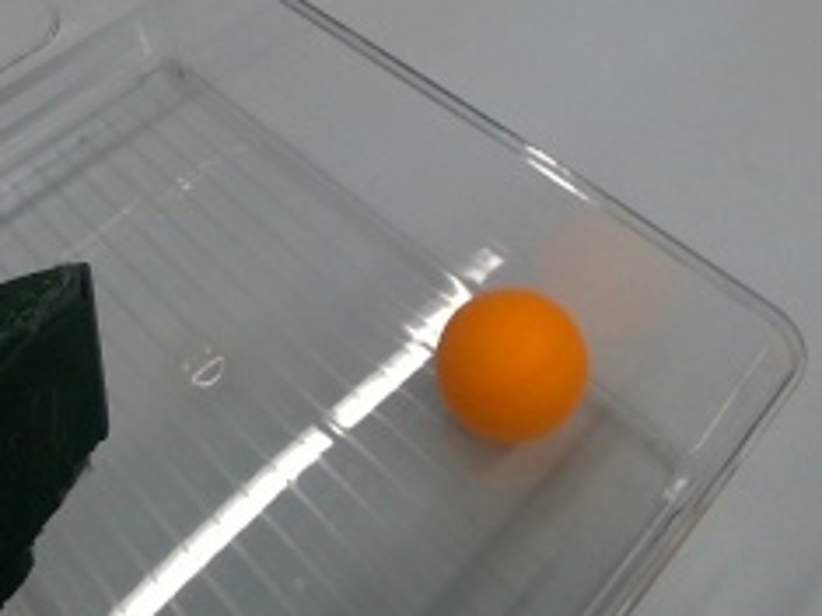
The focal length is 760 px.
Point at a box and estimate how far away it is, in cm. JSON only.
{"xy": [652, 243], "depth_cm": 24.8}
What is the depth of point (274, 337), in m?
0.24
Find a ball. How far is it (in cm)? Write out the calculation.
Location: (512, 362)
Edges: (488, 292), (537, 438)
Size in the image = sqrt((537 - 488)^2 + (438 - 292)^2) = 154 px
Real size ≈ 3.8 cm
Depth = focal length * real size / size in the image = 760 * 3.8 / 154 = 18.8 cm
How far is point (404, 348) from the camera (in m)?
0.23
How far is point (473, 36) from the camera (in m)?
0.32
